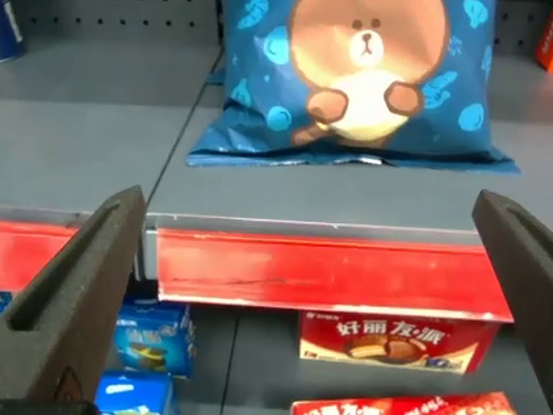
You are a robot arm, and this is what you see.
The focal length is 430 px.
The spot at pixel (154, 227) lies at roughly 234 mm from the camera.
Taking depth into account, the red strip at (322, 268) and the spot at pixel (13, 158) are 208 mm apart.
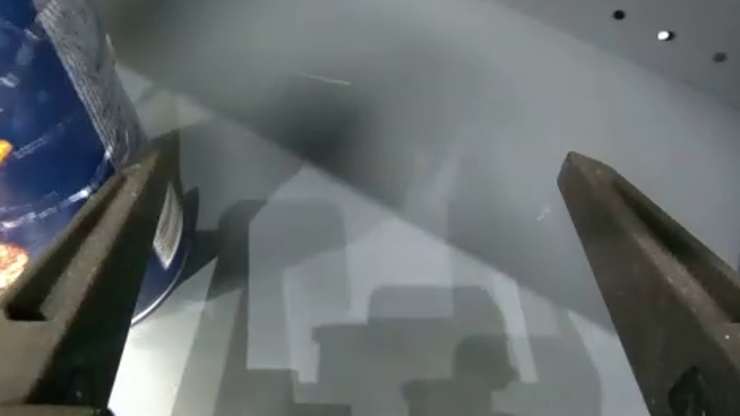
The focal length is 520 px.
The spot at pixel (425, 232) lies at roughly 219 mm from the camera.
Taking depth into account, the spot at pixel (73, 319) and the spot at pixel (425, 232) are 161 mm apart.
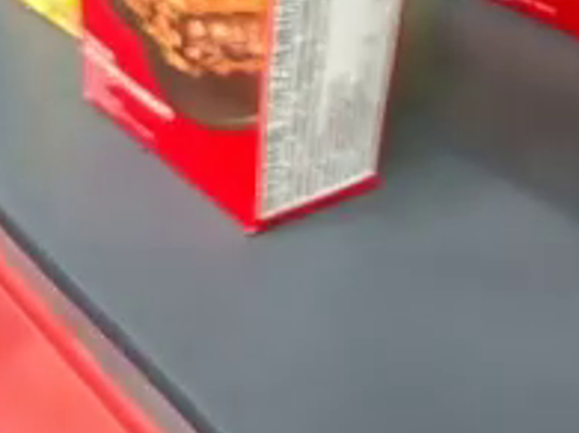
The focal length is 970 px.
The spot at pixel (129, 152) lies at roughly 307 mm from the camera.
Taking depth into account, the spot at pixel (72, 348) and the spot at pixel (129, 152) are 84 mm apart.
